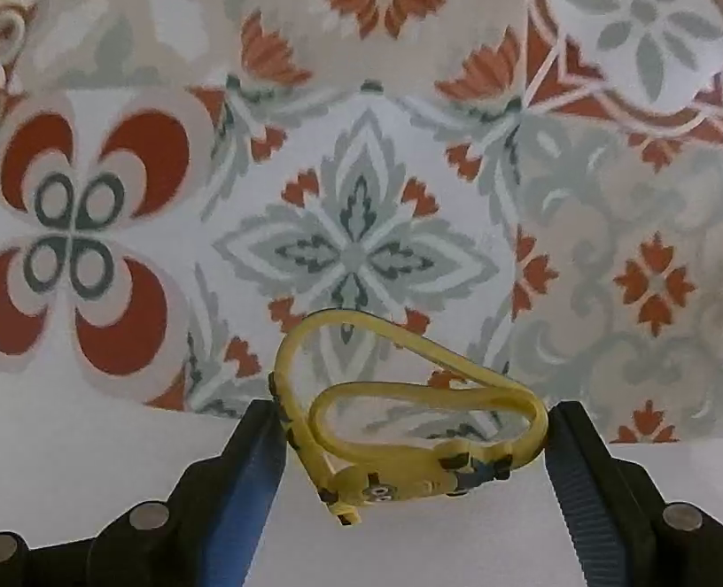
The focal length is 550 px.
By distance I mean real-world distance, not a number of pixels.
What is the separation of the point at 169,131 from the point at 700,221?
0.572ft

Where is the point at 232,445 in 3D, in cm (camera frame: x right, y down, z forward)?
(-2.5, 2.9, 9.9)

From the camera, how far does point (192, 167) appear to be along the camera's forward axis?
0.16 m

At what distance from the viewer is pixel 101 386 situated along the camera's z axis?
15.6 cm

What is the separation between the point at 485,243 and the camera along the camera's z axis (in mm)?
154

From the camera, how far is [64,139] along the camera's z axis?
163mm

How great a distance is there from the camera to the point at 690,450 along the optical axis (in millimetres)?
147

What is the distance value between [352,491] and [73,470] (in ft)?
0.35

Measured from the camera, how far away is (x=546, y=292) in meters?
0.15

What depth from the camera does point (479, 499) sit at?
0.490ft

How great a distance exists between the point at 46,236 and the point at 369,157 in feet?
0.36

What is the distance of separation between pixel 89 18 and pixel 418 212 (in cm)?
14.3

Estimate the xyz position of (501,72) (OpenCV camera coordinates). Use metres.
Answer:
(0.043, -0.070, 0.158)

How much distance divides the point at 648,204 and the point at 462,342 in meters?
0.07

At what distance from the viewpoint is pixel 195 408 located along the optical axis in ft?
0.51

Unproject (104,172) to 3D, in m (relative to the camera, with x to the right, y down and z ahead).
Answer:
(-0.085, -0.038, 0.161)

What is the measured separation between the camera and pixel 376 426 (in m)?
0.15

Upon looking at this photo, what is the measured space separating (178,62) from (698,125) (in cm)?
17.8
